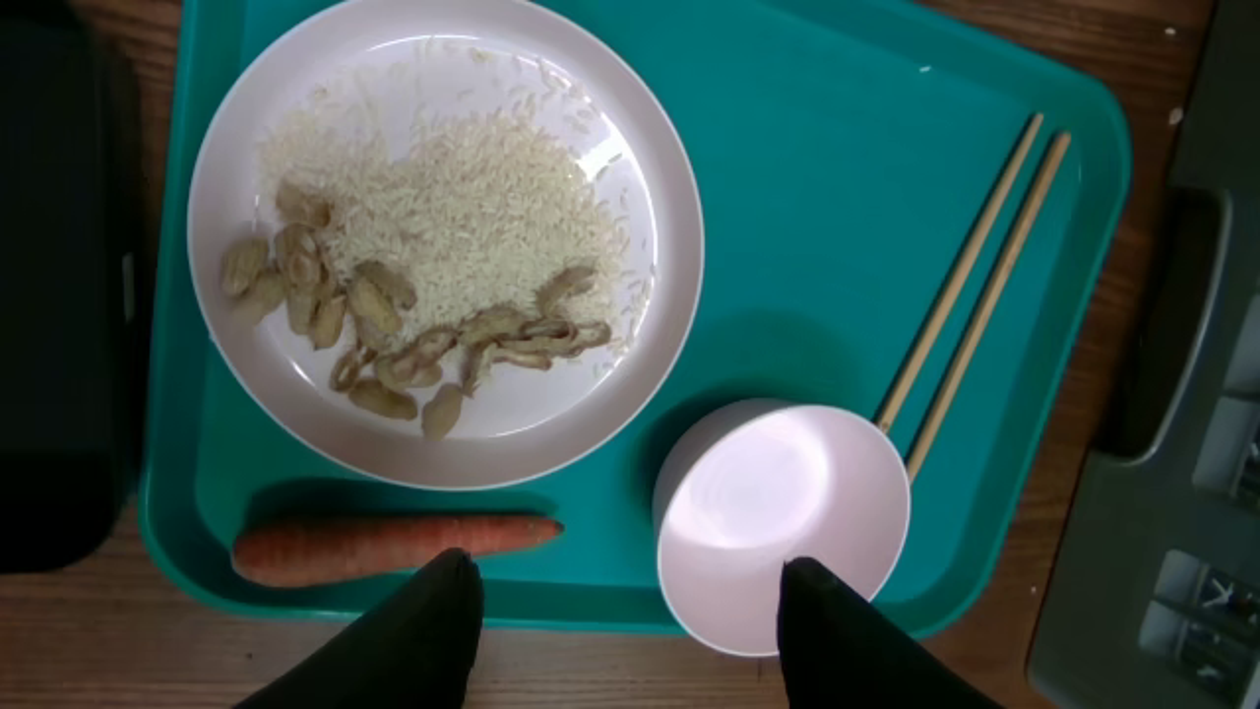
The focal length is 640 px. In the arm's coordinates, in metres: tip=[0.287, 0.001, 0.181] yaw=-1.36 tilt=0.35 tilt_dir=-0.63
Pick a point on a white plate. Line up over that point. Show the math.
White plate: pixel (378, 48)
Where the gripper would land: (518, 346)
Gap right in the image ~ -0.045 m
Gap up in the image ~ 0.110 m
Image right, in the arm's axes = (cos(yaw), sin(yaw)) = (cos(-1.36), sin(-1.36)) = (0.209, -0.978)
Image up, in the arm's axes = (-sin(yaw), cos(yaw)) = (0.978, 0.209)
Move = gap right * image right + gap up * image up = -0.045 * (0.209, -0.978) + 0.110 * (0.978, 0.209) = (0.098, 0.067) m
Target = tip + move = (0.287, 0.001) + (0.098, 0.067) = (0.385, 0.068) m
Distance to move = sqrt(0.098**2 + 0.067**2) = 0.119 m
Lined up before moving (within 0.02 m)? 0.119 >= 0.02, so no
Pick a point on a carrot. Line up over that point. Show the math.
Carrot: pixel (296, 552)
Where the gripper would land: (518, 346)
Gap right in the image ~ -0.089 m
Gap up in the image ~ -0.076 m
Image right, in the arm's axes = (cos(yaw), sin(yaw)) = (cos(-1.36), sin(-1.36)) = (0.209, -0.978)
Image up, in the arm's axes = (-sin(yaw), cos(yaw)) = (0.978, 0.209)
Move = gap right * image right + gap up * image up = -0.089 * (0.209, -0.978) + (-0.076) * (0.978, 0.209) = (-0.093, 0.071) m
Target = tip + move = (0.287, 0.001) + (-0.093, 0.071) = (0.194, 0.072) m
Distance to move = sqrt((-0.093)**2 + 0.071**2) = 0.117 m
Lined up before moving (within 0.02 m)? 0.117 >= 0.02, so no
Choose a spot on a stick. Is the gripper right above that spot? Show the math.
Stick: pixel (1060, 144)
Where the gripper would land: (518, 346)
Gap right in the image ~ 0.269 m
Gap up in the image ~ 0.088 m
Image right, in the arm's axes = (cos(yaw), sin(yaw)) = (cos(-1.36), sin(-1.36)) = (0.209, -0.978)
Image up, in the arm's axes = (-sin(yaw), cos(yaw)) = (0.978, 0.209)
Move = gap right * image right + gap up * image up = 0.269 * (0.209, -0.978) + 0.088 * (0.978, 0.209) = (0.142, -0.245) m
Target = tip + move = (0.287, 0.001) + (0.142, -0.245) = (0.429, -0.244) m
Distance to move = sqrt(0.142**2 + (-0.245)**2) = 0.283 m
Lined up (within 0.02 m)? 0.283 >= 0.02, so no
